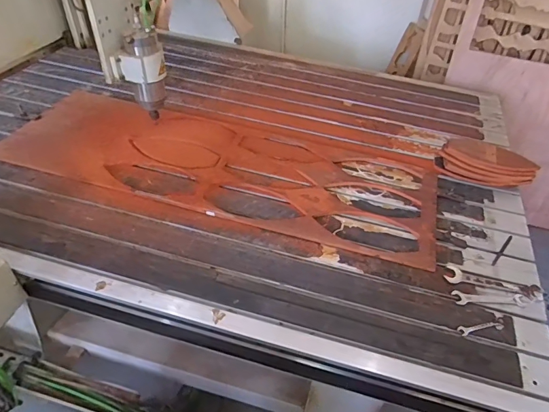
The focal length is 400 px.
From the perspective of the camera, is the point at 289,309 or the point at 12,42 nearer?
the point at 289,309

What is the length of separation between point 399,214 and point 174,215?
66.6 centimetres

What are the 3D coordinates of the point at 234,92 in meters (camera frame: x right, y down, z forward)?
(-0.164, -0.473, 1.699)

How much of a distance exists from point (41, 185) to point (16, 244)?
0.740 feet

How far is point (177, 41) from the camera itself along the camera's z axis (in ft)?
6.655

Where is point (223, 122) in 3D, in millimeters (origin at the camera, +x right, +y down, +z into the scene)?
(-184, -309, 1501)

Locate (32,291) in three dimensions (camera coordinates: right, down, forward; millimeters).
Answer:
(-619, 220, 1085)

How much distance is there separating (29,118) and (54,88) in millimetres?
222

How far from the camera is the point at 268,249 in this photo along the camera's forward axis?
1087mm

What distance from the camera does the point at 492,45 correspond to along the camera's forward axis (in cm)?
205.6

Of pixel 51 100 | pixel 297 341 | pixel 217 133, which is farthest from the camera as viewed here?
pixel 51 100

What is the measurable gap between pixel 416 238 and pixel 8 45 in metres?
1.192

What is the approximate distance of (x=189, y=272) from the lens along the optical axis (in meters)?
1.024

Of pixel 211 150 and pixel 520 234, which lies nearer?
pixel 520 234

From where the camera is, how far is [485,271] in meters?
1.056

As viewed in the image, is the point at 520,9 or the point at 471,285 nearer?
the point at 471,285

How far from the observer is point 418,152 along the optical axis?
4.782 ft

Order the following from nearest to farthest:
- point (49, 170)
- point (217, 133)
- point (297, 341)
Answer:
point (297, 341) < point (49, 170) < point (217, 133)

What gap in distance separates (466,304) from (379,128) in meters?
0.840

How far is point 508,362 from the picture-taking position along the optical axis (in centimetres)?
86.5

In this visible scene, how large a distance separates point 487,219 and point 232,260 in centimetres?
79.4

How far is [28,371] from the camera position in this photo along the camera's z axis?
1323mm

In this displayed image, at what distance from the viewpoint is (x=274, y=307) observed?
3.123ft
